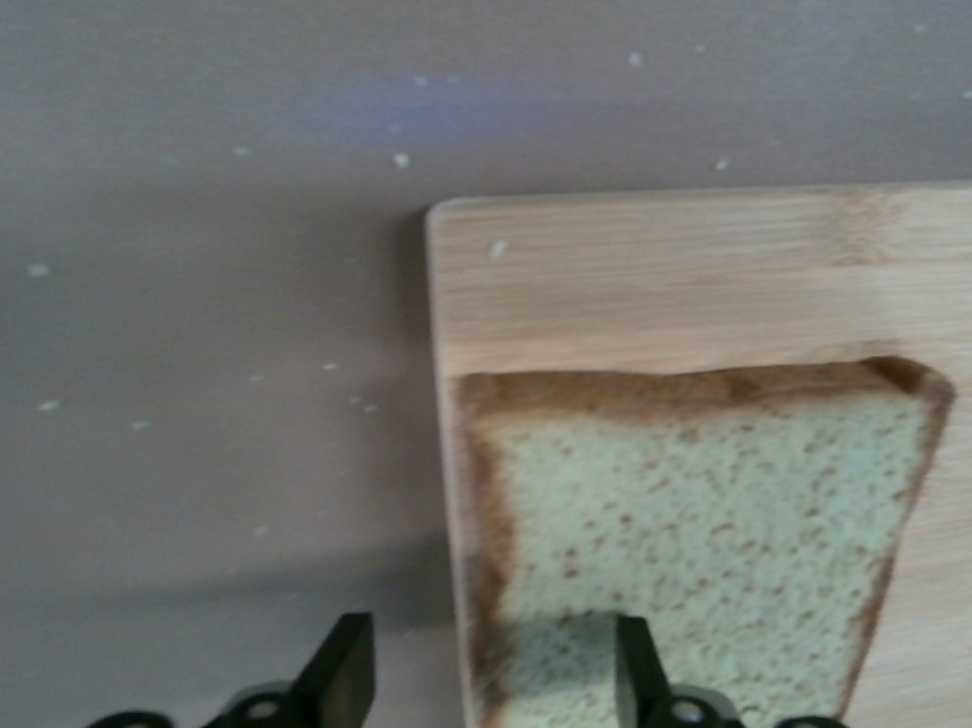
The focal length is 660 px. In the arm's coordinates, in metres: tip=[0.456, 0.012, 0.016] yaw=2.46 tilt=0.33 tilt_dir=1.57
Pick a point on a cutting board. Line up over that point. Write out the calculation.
Cutting board: at (954, 279)
Spot straight below the gripper: (498, 649)
Offset right in the picture ≈ 0.119 m
Offset up in the picture ≈ 0.085 m
Picture right, in the arm's axes = (cos(yaw), sin(yaw)) = (cos(2.46), sin(2.46)) = (-0.777, 0.630)
Picture up, in the arm's axes = (-sin(yaw), cos(yaw)) = (-0.630, -0.777)
Move = offset right × picture right + offset up × picture up = 0.119 × (-0.777, 0.630) + 0.085 × (-0.630, -0.777) = (-0.146, 0.009) m
New position = tip + move = (0.456, 0.012) + (-0.146, 0.009) = (0.310, 0.021) m
Distance to move = √((-0.146)² + 0.009²) = 0.146 m
Lined up already (within 0.02 m)? 0.146 ≥ 0.02, so no
